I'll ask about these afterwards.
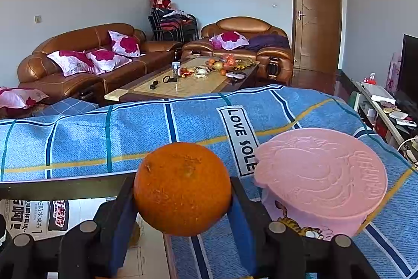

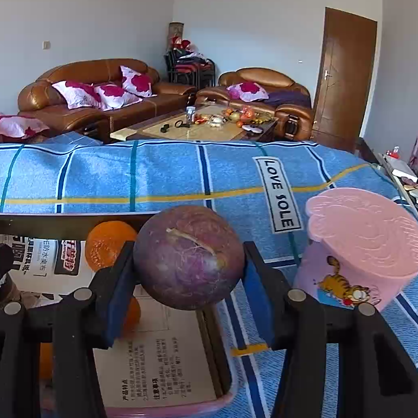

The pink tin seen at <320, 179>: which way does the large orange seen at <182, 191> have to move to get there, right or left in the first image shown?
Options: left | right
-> right
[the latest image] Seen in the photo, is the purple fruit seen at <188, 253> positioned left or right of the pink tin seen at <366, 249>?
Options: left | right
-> left
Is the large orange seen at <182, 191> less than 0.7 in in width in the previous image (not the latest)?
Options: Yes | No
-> No
